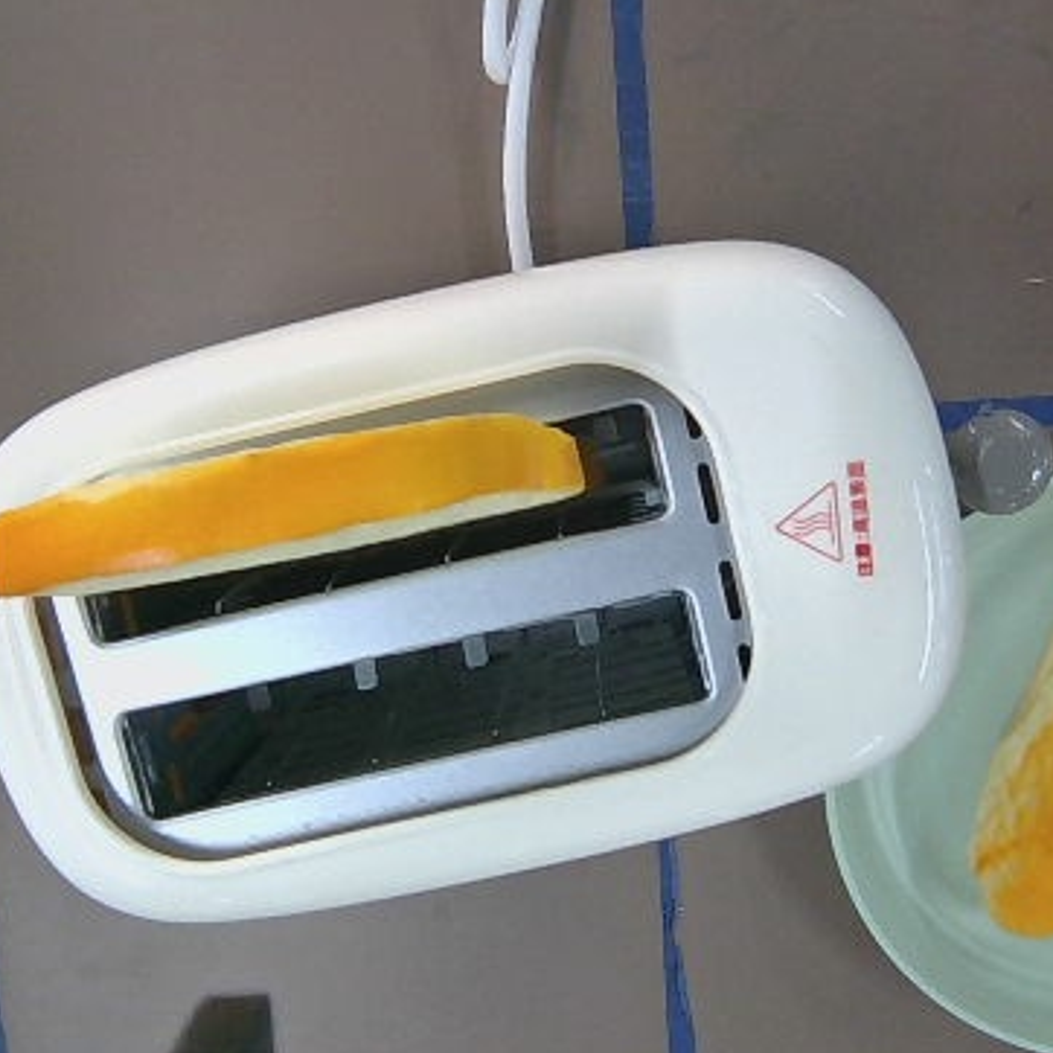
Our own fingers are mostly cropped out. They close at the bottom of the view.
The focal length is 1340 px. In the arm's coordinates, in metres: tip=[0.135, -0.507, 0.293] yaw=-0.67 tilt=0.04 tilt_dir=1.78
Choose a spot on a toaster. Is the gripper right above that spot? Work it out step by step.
Toaster: pixel (670, 650)
Going straight down, the gripper lands at: (653, 748)
Offset right in the image ≈ 0.006 m
Offset up in the image ≈ 0.017 m
Image right, in the arm's axes = (cos(yaw), sin(yaw)) = (cos(-0.67), sin(-0.67)) = (0.784, -0.621)
Image up, in the arm's axes = (-sin(yaw), cos(yaw)) = (0.621, 0.784)
Move = offset right · image right + offset up · image up = 0.006 · (0.784, -0.621) + 0.017 · (0.621, 0.784) = (0.015, 0.010) m
Target = tip + move = (0.135, -0.507) + (0.015, 0.010) = (0.150, -0.497) m
Length of the move = √(0.015² + 0.010²) = 0.018 m
Lined up (within 0.02 m)? 0.018 < 0.02, so yes
